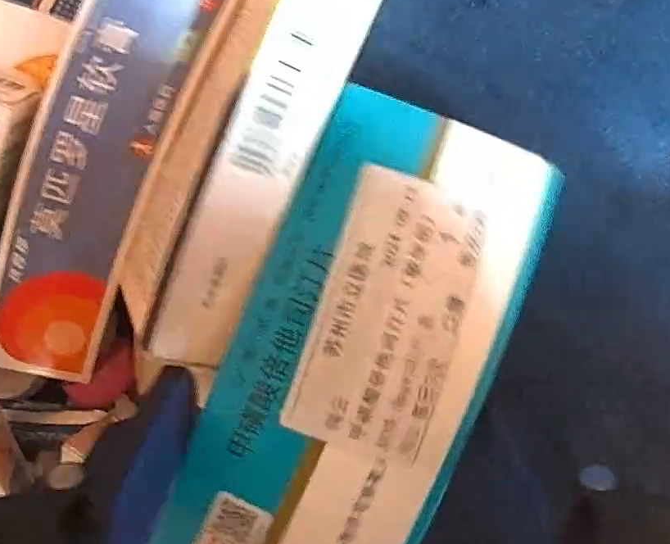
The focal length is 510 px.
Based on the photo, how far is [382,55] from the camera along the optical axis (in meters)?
0.14

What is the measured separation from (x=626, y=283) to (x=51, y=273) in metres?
0.15

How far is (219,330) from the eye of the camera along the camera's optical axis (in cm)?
10.5

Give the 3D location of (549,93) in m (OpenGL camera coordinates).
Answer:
(0.059, 0.048, -0.123)

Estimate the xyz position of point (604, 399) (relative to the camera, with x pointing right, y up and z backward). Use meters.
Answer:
(0.074, -0.035, -0.121)

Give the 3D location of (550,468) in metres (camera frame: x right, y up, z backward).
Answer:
(0.061, -0.056, -0.125)

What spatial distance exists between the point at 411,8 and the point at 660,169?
0.277ft

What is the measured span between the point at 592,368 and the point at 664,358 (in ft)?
0.07

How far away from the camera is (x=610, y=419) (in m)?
0.12

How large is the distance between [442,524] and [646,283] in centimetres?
9.0

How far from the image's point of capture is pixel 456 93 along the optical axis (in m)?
0.13

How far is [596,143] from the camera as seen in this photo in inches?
4.71

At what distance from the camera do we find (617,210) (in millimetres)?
119

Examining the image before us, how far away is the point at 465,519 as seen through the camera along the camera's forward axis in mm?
132

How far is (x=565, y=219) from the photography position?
123 mm

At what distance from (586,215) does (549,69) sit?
1.64 inches

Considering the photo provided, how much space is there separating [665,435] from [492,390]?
0.06m

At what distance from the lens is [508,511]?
12.9 cm
